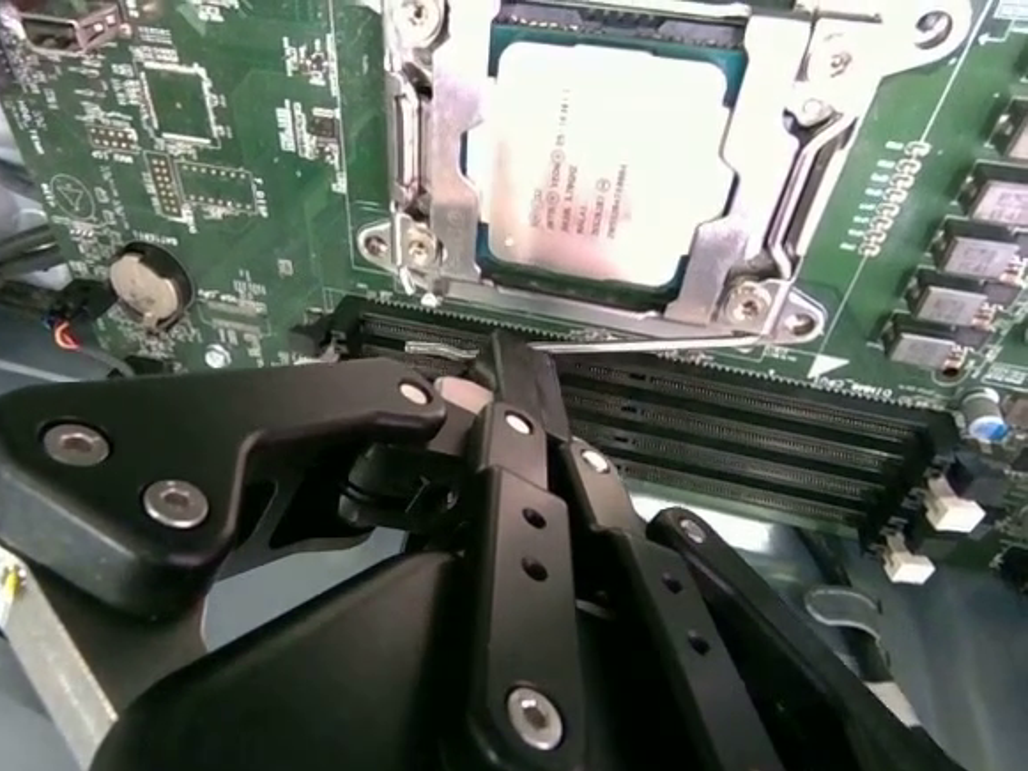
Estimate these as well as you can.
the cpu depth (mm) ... 128
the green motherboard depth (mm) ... 167
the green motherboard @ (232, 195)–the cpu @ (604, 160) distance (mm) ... 89
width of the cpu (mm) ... 43
